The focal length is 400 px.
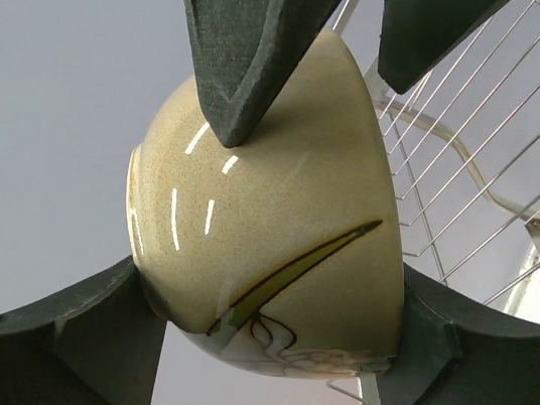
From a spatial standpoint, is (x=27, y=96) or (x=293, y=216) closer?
(x=293, y=216)

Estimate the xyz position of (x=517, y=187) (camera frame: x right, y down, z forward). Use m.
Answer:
(0.366, -0.021, 0.565)

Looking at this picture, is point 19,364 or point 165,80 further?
point 165,80

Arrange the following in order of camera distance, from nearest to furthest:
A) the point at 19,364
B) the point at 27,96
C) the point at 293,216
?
the point at 19,364 < the point at 293,216 < the point at 27,96

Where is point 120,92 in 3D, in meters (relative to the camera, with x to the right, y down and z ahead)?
(-0.177, -0.131, 0.472)

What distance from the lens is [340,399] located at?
1.862 feet

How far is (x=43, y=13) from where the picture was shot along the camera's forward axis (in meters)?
0.450

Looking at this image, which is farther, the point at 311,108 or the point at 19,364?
the point at 311,108

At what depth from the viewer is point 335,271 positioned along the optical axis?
0.083 metres

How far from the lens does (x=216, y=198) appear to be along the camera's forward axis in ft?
0.291

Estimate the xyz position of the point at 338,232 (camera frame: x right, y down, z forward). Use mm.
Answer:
(14, 6, 82)

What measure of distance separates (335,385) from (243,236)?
0.546 m

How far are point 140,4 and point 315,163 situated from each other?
468 millimetres

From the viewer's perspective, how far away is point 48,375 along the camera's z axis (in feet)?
0.231

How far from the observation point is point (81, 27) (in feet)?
1.500

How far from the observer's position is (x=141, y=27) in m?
0.466

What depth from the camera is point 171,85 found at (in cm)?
47.8

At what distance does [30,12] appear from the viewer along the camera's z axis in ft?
1.470

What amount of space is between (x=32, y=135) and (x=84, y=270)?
0.170 m

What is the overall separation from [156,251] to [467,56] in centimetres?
56.2

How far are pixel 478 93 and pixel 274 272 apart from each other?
560mm

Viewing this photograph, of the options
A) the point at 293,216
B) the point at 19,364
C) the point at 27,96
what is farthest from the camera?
the point at 27,96

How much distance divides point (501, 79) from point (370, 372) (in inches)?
22.36
